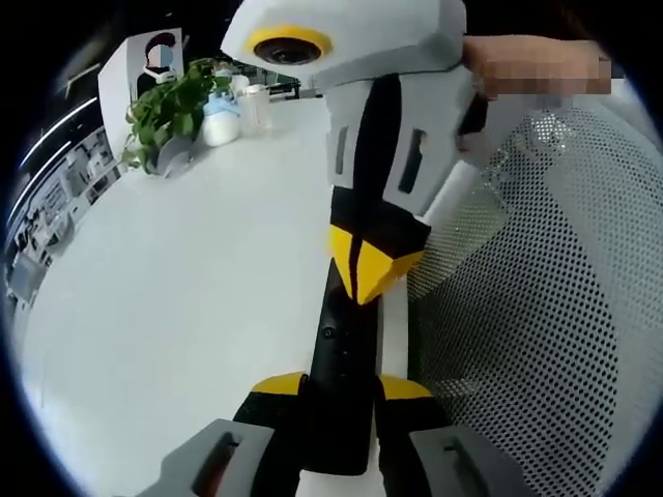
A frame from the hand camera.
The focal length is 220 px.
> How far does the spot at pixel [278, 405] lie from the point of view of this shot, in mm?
Around 76 mm
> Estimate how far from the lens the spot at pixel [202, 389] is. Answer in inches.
Around 4.5 in
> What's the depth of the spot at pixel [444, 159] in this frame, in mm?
Around 65 mm
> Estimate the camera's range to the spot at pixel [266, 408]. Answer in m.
Around 0.073 m
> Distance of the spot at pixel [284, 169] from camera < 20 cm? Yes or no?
No
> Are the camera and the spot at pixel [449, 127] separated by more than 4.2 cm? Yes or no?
Yes
